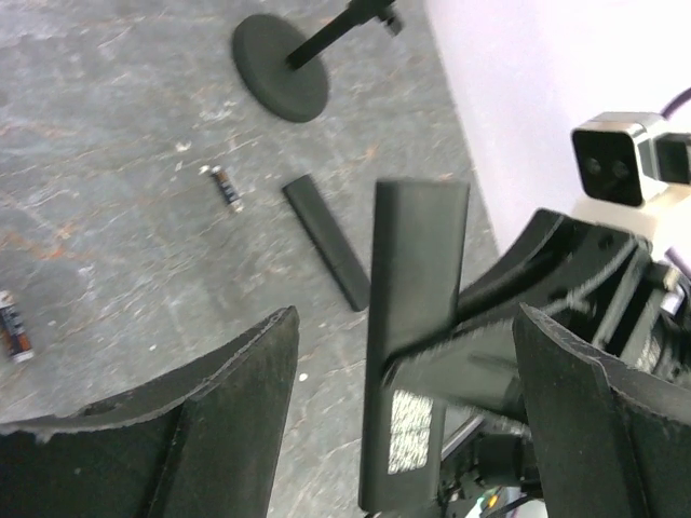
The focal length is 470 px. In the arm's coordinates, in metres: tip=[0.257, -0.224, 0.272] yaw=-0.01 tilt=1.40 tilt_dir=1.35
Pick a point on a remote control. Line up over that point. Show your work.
Remote control: at (416, 292)
Where the gripper would land: (102, 396)
Gap right in the picture ≈ 0.026 m
Gap up in the picture ≈ 0.020 m
Picture right, in the arm's axes = (cos(yaw), sin(yaw)) = (cos(-0.01), sin(-0.01)) = (1.000, -0.010)
Picture up, in the arm's axes = (-sin(yaw), cos(yaw)) = (0.010, 1.000)
Move = gap right · picture right + gap up · picture up = 0.026 · (1.000, -0.010) + 0.020 · (0.010, 1.000) = (0.026, 0.020) m
Target = tip + move = (0.257, -0.224) + (0.026, 0.020) = (0.283, -0.204) m
Length of the move = √(0.026² + 0.020²) = 0.033 m
Lined up before moving (within 0.02 m)? 0.033 ≥ 0.02, so no
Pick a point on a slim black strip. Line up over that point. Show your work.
Slim black strip: at (327, 240)
Where the gripper would land: (102, 396)
Gap right in the picture ≈ 0.164 m
Gap up in the picture ≈ 0.172 m
Picture right, in the arm's axes = (cos(yaw), sin(yaw)) = (cos(-0.01), sin(-0.01)) = (1.000, -0.010)
Picture up, in the arm's axes = (-sin(yaw), cos(yaw)) = (0.010, 1.000)
Move = gap right · picture right + gap up · picture up = 0.164 · (1.000, -0.010) + 0.172 · (0.010, 1.000) = (0.166, 0.170) m
Target = tip + move = (0.257, -0.224) + (0.166, 0.170) = (0.423, -0.054) m
Length of the move = √(0.166² + 0.170²) = 0.238 m
Lined up before moving (within 0.02 m)? 0.238 ≥ 0.02, so no
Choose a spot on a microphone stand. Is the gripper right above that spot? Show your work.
Microphone stand: at (281, 65)
Where the gripper would land: (102, 396)
Gap right in the picture ≈ 0.073 m
Gap up in the picture ≈ 0.331 m
Picture right, in the arm's axes = (cos(yaw), sin(yaw)) = (cos(-0.01), sin(-0.01)) = (1.000, -0.010)
Picture up, in the arm's axes = (-sin(yaw), cos(yaw)) = (0.010, 1.000)
Move = gap right · picture right + gap up · picture up = 0.073 · (1.000, -0.010) + 0.331 · (0.010, 1.000) = (0.076, 0.330) m
Target = tip + move = (0.257, -0.224) + (0.076, 0.330) = (0.333, 0.106) m
Length of the move = √(0.076² + 0.330²) = 0.339 m
Lined up (within 0.02 m)? 0.339 ≥ 0.02, so no
